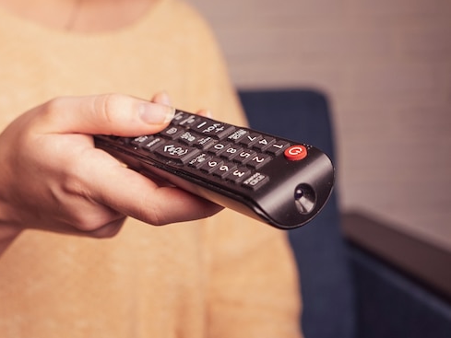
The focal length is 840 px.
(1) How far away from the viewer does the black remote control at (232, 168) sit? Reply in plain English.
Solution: The black remote control at (232, 168) sits 0.403 meters from the camera.
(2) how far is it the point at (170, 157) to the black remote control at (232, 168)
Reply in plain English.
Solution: The straight-line distance between the point at (170, 157) and the black remote control at (232, 168) is 0.037 meters.
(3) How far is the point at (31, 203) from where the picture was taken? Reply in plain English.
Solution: The point at (31, 203) appears at a camera distance of 0.468 meters.
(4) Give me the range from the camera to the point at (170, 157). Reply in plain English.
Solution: The estimated depth of the point at (170, 157) from the camera is 0.426 meters.
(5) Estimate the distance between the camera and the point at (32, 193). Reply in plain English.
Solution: From the lens, the point at (32, 193) is about 0.460 meters away.
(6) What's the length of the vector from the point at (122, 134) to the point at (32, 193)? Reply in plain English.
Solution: The distance from the point at (122, 134) to the point at (32, 193) is 0.061 meters.
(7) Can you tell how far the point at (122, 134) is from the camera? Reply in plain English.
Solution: From the viewpoint of this photo, the point at (122, 134) is 0.445 meters away.
